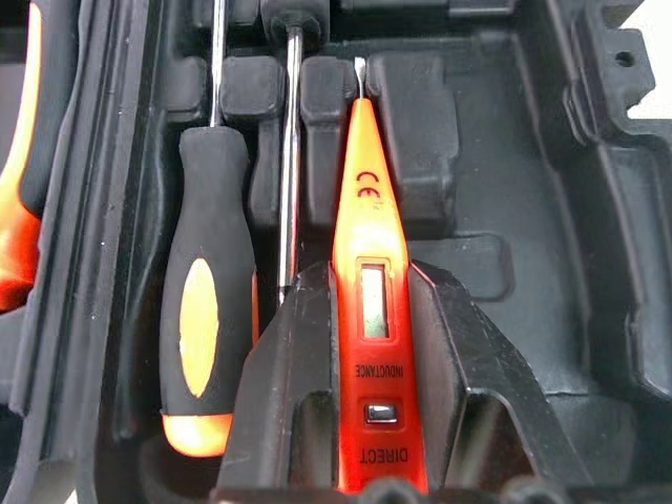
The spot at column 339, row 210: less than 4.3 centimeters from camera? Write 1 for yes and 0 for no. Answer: 0
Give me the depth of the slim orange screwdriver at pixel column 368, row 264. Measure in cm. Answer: 9.0
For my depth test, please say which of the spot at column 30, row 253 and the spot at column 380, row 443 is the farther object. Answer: spot at column 30, row 253
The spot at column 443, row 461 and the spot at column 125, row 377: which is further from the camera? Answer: spot at column 125, row 377
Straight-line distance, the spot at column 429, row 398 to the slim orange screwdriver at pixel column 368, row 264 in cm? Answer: 3.1
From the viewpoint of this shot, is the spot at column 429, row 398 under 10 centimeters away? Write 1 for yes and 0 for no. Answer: 1
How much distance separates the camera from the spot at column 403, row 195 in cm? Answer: 10.3
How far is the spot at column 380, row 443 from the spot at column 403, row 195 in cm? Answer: 5.7
